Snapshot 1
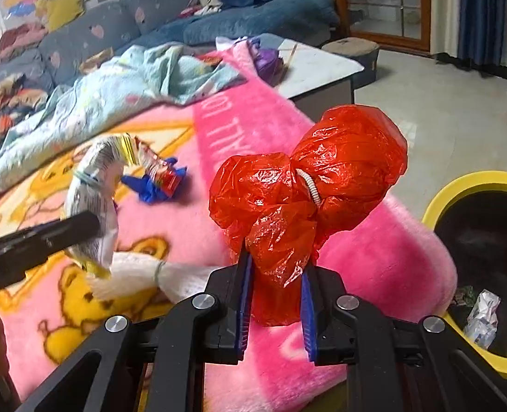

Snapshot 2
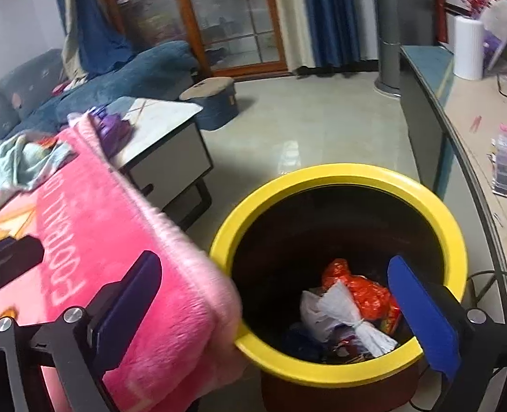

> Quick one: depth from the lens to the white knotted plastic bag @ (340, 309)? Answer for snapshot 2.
Maybe 15 in.
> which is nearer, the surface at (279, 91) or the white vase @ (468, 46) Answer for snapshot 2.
The white vase @ (468, 46) is the nearer one.
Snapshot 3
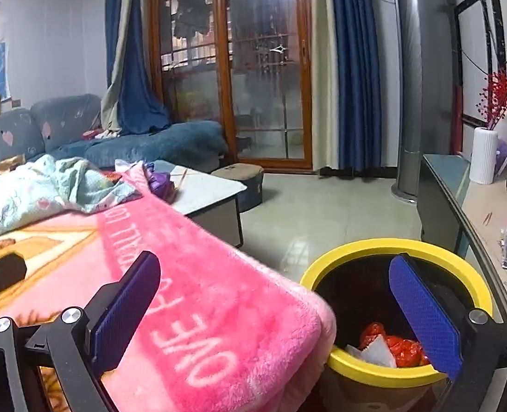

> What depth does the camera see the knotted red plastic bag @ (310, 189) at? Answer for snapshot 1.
That's 4 in.
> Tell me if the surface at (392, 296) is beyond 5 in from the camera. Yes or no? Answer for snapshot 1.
yes
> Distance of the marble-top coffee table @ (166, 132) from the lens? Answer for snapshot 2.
The camera is 32 in from the marble-top coffee table @ (166, 132).
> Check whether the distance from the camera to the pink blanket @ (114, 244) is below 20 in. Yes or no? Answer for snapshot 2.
yes
